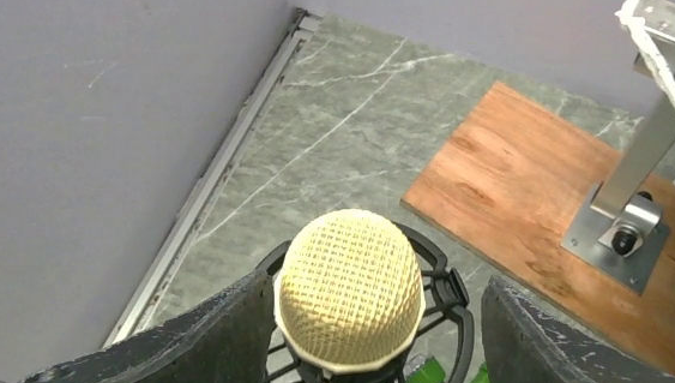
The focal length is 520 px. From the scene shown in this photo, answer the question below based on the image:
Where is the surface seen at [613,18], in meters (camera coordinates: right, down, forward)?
(0.314, -0.197, 0.563)

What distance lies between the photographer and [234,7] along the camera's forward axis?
0.585 metres

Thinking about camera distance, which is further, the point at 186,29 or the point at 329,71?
the point at 329,71

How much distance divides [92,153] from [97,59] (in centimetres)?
7.4

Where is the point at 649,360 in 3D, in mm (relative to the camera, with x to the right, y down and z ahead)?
(315, 171, 478)

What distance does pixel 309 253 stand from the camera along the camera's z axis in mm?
154

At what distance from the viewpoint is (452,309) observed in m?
0.208

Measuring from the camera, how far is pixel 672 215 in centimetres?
55.9

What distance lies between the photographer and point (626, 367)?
0.076 metres

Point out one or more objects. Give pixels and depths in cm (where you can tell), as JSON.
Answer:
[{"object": "microphone", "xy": [348, 287], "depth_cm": 14.8}, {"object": "black shock mount", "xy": [453, 339]}]

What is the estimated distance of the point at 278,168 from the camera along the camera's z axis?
598mm

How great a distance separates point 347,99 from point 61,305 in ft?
1.228

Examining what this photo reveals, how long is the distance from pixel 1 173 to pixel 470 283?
16.07 inches

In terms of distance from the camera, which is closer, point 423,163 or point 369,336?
point 369,336

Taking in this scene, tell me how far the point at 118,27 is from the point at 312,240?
1.095ft

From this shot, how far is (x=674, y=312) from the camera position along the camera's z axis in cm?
50.1

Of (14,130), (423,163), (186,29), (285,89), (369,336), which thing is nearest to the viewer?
(369,336)

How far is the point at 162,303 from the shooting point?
0.519 metres
